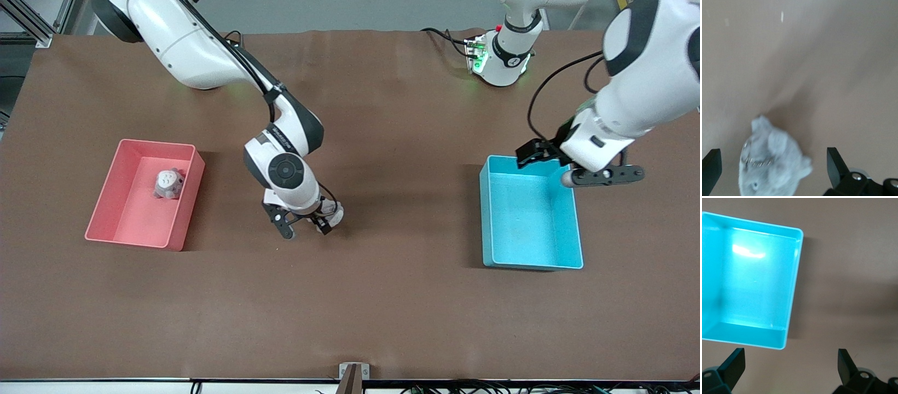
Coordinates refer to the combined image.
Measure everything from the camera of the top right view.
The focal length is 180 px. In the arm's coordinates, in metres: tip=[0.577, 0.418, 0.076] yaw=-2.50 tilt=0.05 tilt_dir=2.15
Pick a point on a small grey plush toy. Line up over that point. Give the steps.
Small grey plush toy: at (771, 163)
Going straight down, the gripper lands at: (777, 120)
Error right in the picture ≈ -0.008 m
Error up in the picture ≈ -0.037 m
Picture right, in the arm's axes = (cos(yaw), sin(yaw)) = (cos(-2.50), sin(-2.50)) = (-0.801, -0.598)
Picture up, in the arm's axes = (-sin(yaw), cos(yaw)) = (0.598, -0.801)
Move = error right × picture right + error up × picture up = -0.008 × (-0.801, -0.598) + (-0.037) × (0.598, -0.801) = (-0.016, 0.034) m
Target = tip + move = (0.577, 0.418) + (-0.016, 0.034) = (0.561, 0.452) m
Length of the move = √((-0.016)² + 0.034²) = 0.038 m
Lined up already (within 0.02 m)? 0.038 ≥ 0.02, so no
